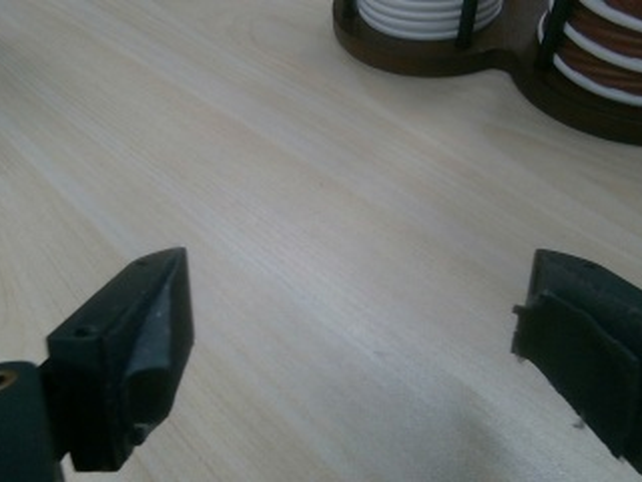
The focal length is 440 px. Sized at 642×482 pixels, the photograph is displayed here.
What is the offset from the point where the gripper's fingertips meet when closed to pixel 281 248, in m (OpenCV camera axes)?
(-0.023, -0.004, 0.054)

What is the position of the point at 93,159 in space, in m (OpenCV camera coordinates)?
(-0.109, -0.039, 0.207)

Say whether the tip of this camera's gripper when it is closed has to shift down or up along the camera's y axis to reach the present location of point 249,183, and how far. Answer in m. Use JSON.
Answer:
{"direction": "up", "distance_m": 0.031}

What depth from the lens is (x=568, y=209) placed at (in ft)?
0.53

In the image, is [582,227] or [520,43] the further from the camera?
[520,43]

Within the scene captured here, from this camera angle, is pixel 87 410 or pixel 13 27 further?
pixel 13 27

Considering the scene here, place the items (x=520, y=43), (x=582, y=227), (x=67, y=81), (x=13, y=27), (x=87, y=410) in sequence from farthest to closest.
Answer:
(x=13, y=27) > (x=67, y=81) > (x=520, y=43) > (x=582, y=227) > (x=87, y=410)

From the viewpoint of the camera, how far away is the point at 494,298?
0.477ft

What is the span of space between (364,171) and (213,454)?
0.12 m

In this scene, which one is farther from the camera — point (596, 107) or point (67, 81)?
point (67, 81)

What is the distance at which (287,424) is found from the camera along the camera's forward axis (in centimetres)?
12.9

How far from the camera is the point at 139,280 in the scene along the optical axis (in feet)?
0.26

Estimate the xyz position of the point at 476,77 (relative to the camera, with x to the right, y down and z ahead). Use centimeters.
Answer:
(7.6, -8.0, 21.3)

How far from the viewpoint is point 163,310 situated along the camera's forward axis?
0.08 meters

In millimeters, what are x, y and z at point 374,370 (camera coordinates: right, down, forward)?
(17, 40, 136)

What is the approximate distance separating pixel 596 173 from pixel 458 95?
7.0 centimetres

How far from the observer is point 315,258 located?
0.532 ft

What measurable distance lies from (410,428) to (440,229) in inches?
2.85

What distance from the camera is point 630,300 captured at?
71mm

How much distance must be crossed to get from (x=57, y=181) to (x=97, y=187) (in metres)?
0.02

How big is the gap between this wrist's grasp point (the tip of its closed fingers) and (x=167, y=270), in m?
0.05

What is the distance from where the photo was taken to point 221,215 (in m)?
0.18

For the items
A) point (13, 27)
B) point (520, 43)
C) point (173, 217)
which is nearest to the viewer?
point (173, 217)

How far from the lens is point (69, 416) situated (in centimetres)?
6.4

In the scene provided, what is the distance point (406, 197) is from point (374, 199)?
0.042 ft

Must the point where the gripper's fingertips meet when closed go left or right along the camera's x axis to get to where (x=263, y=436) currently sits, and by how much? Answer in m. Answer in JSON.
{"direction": "left", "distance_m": 0.024}

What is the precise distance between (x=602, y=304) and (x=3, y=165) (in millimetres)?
250
